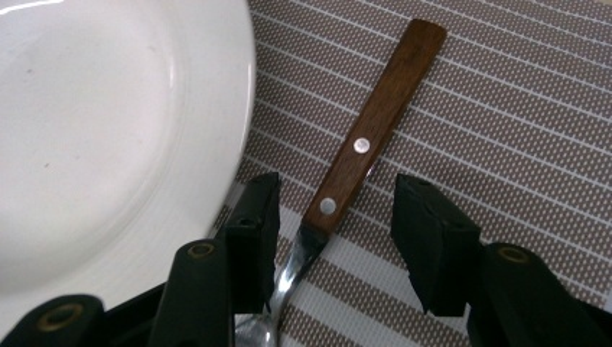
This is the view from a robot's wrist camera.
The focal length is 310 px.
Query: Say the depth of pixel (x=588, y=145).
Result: 12.6 centimetres
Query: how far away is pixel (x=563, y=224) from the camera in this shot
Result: 12.3 centimetres
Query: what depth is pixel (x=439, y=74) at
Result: 13.8 centimetres
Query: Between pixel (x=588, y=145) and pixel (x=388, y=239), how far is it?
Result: 8.9 centimetres
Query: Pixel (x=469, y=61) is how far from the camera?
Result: 13.8 centimetres
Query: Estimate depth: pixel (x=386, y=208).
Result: 13.2 centimetres
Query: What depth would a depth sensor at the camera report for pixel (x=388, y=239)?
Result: 13.0 centimetres
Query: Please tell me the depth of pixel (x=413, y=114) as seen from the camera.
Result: 13.7 centimetres
